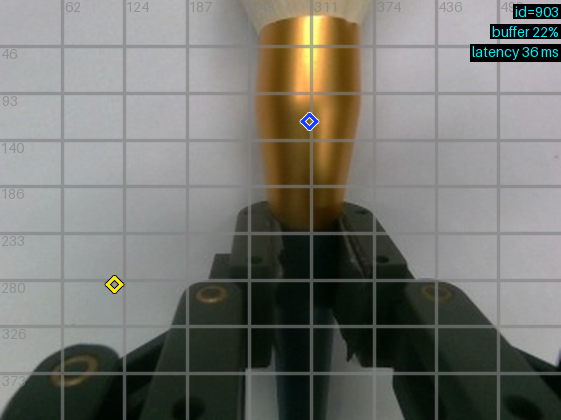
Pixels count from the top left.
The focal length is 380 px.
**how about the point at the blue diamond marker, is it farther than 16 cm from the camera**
No

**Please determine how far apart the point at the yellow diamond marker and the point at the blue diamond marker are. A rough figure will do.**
Roughly 7 cm

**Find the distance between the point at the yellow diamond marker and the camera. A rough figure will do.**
Roughly 11 cm

